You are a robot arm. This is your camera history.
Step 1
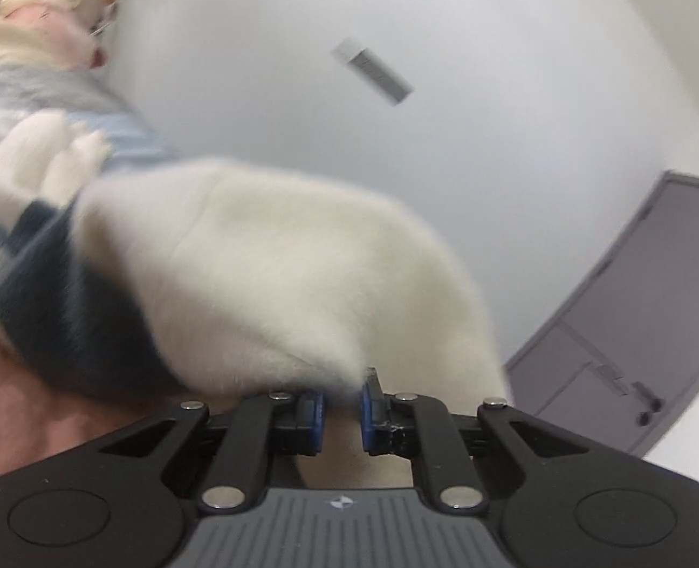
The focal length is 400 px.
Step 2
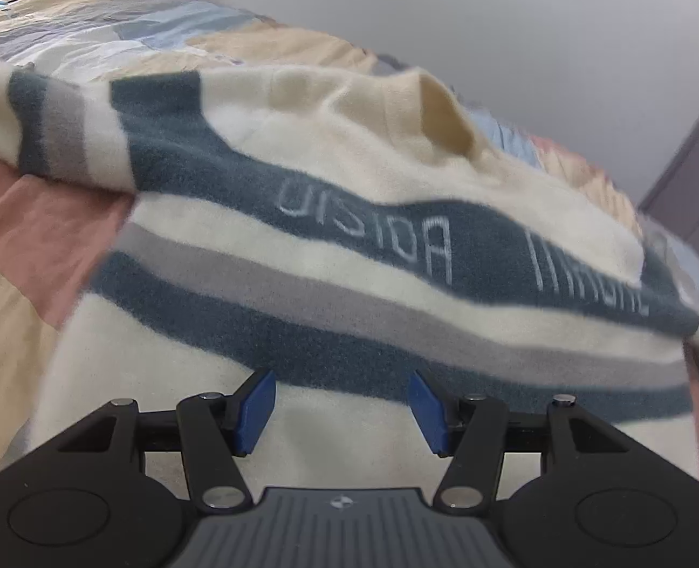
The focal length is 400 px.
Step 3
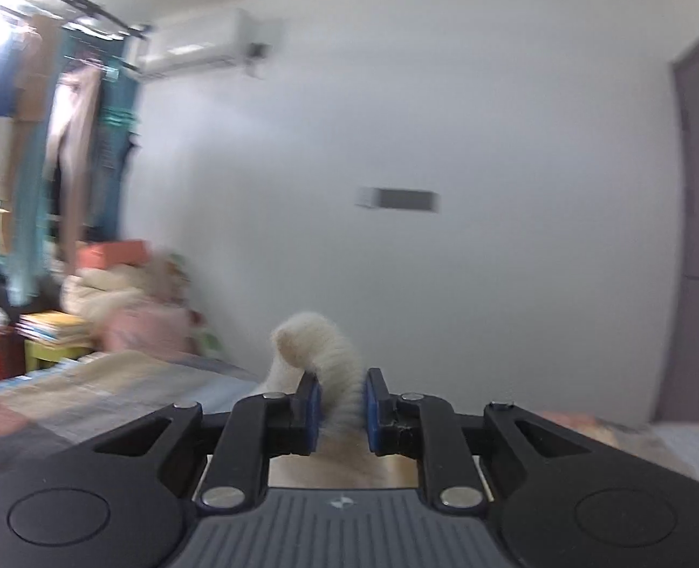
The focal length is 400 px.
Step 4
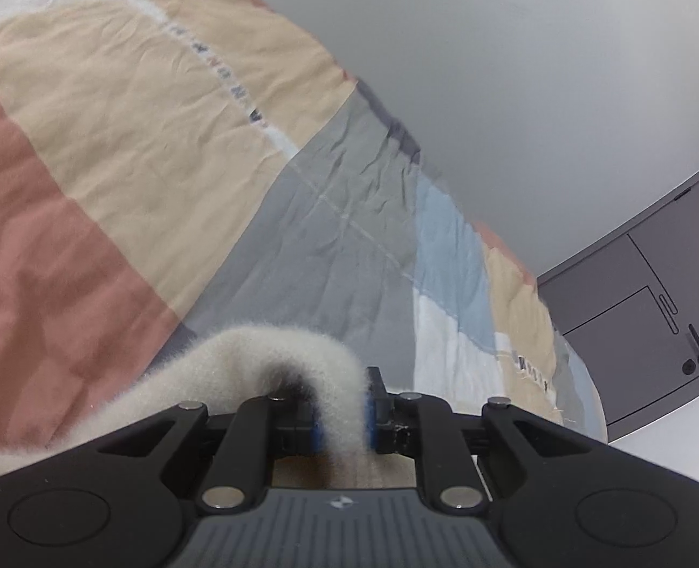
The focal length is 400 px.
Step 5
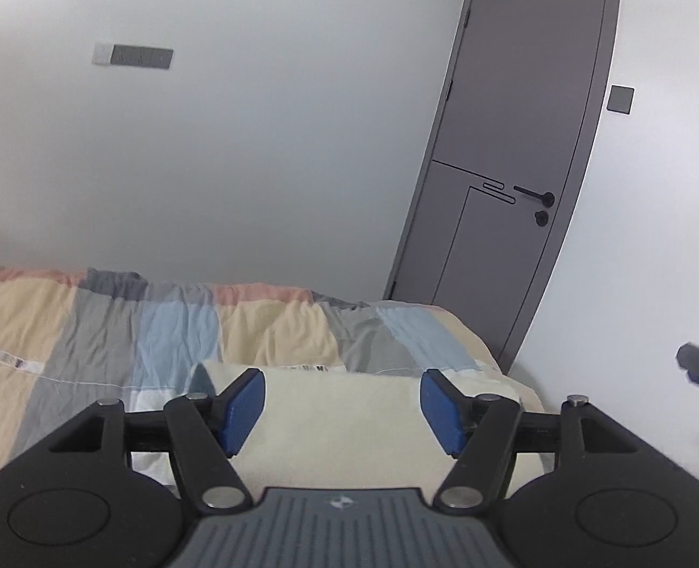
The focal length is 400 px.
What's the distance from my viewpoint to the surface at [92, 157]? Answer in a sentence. The surface at [92, 157] has a depth from the camera of 4.3 feet.
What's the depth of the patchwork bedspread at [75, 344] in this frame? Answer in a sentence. Relative to the camera, the patchwork bedspread at [75, 344] sits at a depth of 1.8 feet.
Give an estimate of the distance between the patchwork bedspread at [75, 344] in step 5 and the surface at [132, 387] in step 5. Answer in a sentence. The real-world distance between the patchwork bedspread at [75, 344] in step 5 and the surface at [132, 387] in step 5 is approximately 0.5 feet.
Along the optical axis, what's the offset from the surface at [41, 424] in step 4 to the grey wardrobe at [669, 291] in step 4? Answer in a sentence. Relative to the camera, the grey wardrobe at [669, 291] in step 4 is deeper than the surface at [41, 424] in step 4 by 3.6 feet.
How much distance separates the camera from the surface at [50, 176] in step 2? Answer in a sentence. Measured from the camera, the surface at [50, 176] in step 2 is 0.7 feet away.
